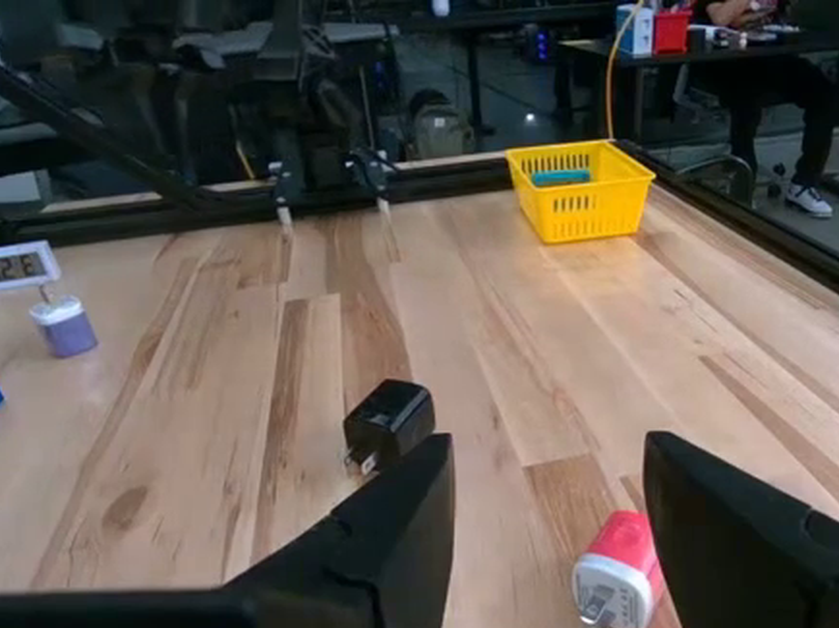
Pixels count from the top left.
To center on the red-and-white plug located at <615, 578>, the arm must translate right.
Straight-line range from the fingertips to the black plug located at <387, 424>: 0.211 metres.
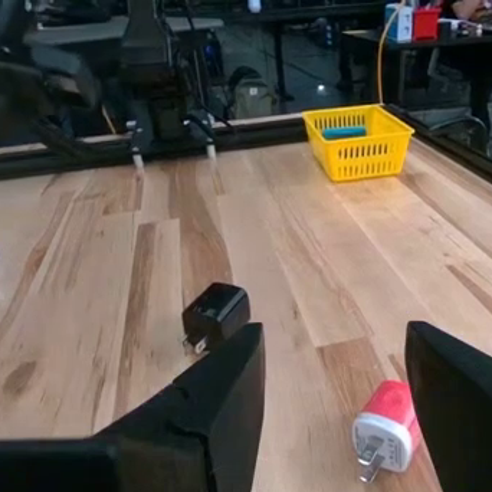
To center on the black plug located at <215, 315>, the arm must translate left.
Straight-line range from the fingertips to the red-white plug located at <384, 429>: 0.131 metres.
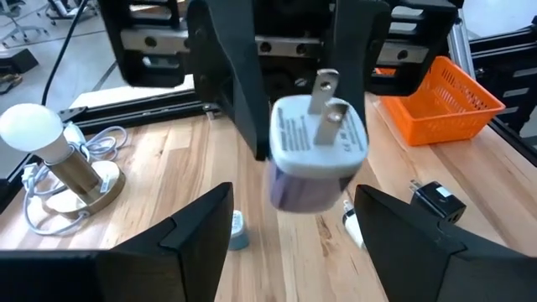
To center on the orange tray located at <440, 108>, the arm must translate right.
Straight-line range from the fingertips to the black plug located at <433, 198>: 0.230 metres.
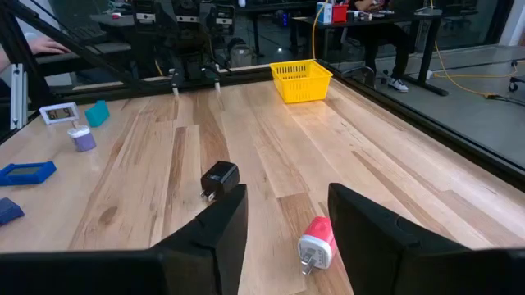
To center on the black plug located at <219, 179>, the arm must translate left.
